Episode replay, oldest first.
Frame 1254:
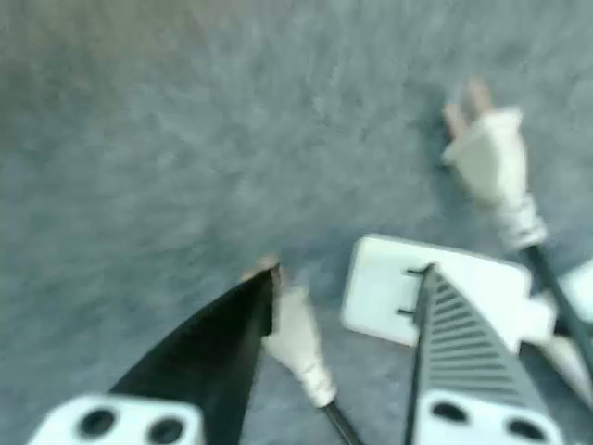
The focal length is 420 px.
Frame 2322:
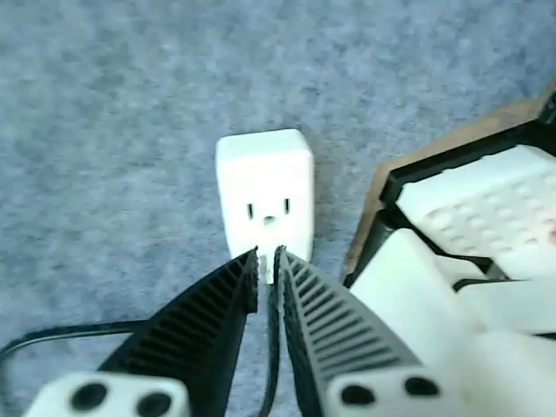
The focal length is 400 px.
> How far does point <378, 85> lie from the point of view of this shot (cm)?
Approximately 14.0cm.
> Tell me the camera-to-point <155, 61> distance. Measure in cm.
That's 12.9cm.
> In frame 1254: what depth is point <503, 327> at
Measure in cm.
I'd say 13.1cm.
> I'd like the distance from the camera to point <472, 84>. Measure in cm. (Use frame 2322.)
It's 14.3cm away.
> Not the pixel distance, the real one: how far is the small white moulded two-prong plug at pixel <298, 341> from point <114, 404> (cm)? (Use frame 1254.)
About 8.4cm apart.
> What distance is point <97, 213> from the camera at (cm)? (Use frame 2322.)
It's 15.2cm away.
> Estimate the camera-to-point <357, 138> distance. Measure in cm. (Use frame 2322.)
14.8cm.
